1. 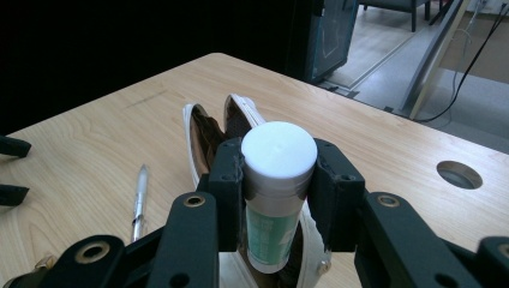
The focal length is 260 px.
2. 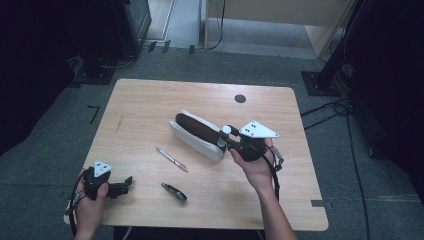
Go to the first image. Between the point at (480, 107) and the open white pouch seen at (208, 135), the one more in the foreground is the open white pouch seen at (208, 135).
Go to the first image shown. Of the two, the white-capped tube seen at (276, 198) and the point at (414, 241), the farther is the white-capped tube seen at (276, 198).
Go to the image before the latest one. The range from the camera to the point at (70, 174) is 34.1 cm.
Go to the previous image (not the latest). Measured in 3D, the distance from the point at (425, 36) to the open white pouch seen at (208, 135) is 303.5 cm.
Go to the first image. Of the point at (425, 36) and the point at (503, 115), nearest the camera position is the point at (503, 115).
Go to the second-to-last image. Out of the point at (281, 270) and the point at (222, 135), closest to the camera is the point at (281, 270).
